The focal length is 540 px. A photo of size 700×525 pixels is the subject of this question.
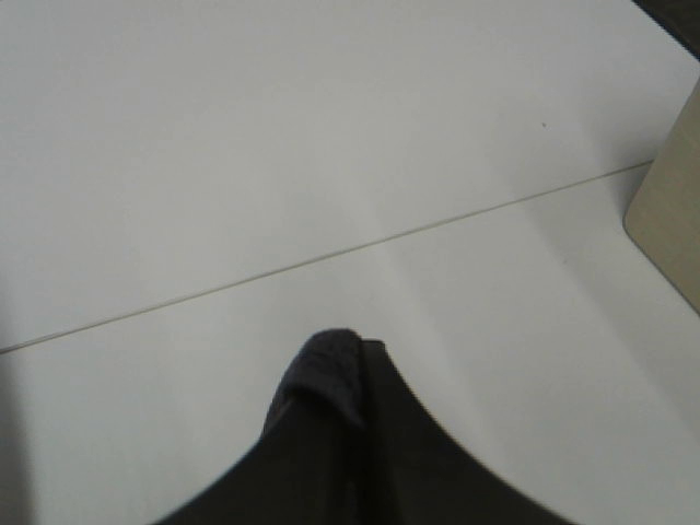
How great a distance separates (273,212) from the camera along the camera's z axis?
59.8cm

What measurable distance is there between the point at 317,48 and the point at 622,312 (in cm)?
51.6

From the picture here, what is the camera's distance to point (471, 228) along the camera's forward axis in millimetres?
587

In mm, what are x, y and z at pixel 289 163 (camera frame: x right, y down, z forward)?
(-70, -89, 640)

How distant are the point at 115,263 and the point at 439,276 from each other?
334 millimetres

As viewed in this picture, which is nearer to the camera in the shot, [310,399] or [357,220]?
[310,399]

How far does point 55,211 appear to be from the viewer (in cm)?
59.9

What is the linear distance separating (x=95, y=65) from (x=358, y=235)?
45.4 centimetres

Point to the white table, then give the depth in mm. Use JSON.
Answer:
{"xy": [220, 164], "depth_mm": 639}

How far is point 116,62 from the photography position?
2.444ft

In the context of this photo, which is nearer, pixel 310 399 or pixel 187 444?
pixel 310 399

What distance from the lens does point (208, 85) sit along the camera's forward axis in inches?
28.29

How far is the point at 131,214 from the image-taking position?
23.49 inches

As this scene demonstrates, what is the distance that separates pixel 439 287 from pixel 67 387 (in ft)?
1.173

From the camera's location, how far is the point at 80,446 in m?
0.458

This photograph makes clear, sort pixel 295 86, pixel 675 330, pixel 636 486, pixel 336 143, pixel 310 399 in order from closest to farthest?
pixel 310 399 < pixel 636 486 < pixel 675 330 < pixel 336 143 < pixel 295 86

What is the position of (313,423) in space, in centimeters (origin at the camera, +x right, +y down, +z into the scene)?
(-0.5, 2.9, 8.3)

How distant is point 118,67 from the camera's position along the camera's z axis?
73.9 cm
